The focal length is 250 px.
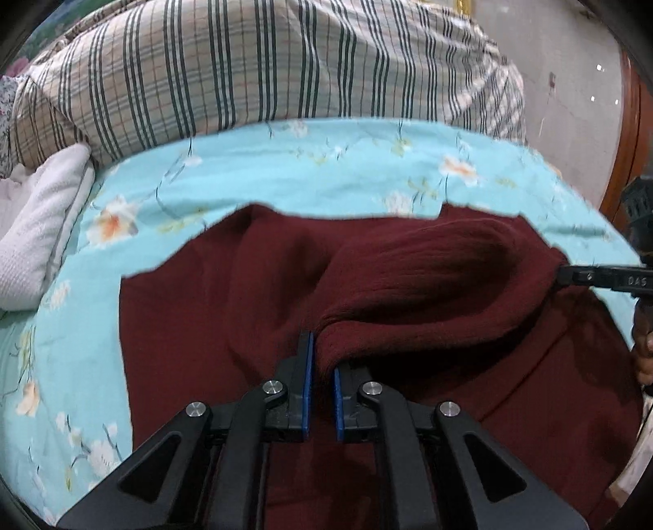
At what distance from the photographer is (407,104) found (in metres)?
0.45

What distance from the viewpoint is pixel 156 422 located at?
106 millimetres

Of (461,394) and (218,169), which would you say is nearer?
(461,394)

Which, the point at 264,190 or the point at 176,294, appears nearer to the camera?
the point at 176,294

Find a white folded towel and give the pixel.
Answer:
(41,220)

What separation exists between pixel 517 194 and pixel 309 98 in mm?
434

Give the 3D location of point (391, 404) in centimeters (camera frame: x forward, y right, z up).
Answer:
(6.8, 2.1, -4.0)

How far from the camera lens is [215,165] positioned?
0.33m

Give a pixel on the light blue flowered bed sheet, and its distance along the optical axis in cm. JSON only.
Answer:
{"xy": [285, 171], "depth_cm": 33.3}

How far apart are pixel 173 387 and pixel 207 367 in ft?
0.09

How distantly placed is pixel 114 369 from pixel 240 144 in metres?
0.37

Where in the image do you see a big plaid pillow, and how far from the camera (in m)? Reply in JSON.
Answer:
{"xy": [265, 65], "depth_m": 0.316}

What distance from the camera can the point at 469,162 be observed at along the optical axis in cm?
41.6

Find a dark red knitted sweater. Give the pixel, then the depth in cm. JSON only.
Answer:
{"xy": [229, 294], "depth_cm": 17.2}

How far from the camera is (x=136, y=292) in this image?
0.17 meters

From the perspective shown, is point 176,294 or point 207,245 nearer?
point 176,294

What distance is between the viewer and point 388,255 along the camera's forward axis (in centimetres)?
13.4

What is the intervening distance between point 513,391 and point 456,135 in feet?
1.89

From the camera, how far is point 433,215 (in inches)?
12.62

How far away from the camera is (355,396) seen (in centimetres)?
7.6

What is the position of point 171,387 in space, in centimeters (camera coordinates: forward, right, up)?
(12.4, -9.3, -7.0)
